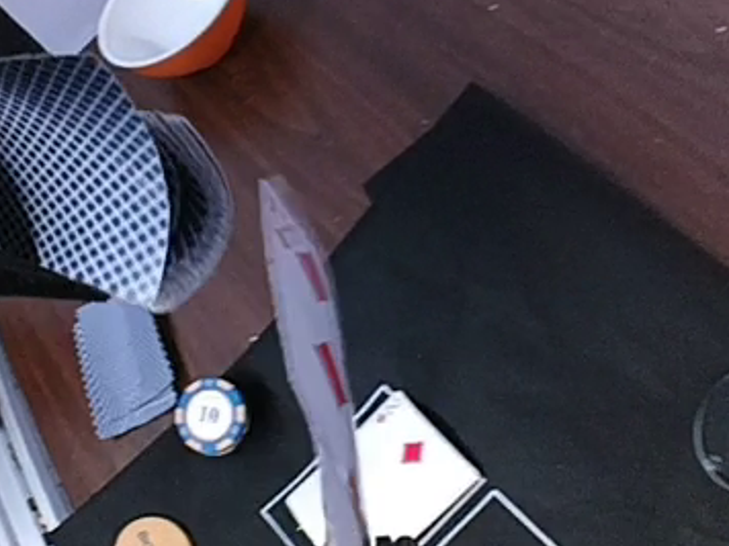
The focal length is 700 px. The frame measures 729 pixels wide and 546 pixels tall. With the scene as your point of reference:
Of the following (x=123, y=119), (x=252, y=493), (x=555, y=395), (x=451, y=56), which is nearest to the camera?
(x=123, y=119)

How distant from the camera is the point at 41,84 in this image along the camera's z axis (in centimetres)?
14.4

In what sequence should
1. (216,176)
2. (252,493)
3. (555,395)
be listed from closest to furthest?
(216,176)
(555,395)
(252,493)

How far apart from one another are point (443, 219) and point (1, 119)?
10.18 inches

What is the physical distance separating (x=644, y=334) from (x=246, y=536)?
0.228 m

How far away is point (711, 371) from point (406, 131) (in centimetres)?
21.8

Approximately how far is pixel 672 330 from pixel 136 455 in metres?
0.308

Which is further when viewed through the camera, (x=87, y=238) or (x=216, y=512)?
(x=216, y=512)

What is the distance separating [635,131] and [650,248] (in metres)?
0.069

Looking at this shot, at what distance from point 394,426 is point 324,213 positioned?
5.25 inches

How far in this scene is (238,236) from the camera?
1.386ft

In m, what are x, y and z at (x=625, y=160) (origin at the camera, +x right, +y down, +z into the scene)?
(0.140, -0.058, 0.350)

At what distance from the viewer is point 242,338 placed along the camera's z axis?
397 millimetres

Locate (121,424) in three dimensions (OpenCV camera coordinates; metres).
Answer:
(-0.147, 0.095, 0.403)

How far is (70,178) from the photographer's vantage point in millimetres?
151

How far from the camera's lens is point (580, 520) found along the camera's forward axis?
30.0 centimetres

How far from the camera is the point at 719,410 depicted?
0.291 meters

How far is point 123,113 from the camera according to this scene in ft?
0.460

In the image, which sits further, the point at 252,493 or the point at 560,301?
the point at 252,493

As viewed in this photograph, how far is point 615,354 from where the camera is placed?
0.319 m

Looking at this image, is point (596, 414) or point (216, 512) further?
point (216, 512)

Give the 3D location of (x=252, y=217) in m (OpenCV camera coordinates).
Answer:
(-0.069, -0.034, 0.423)

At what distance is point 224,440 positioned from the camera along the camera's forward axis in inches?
13.82
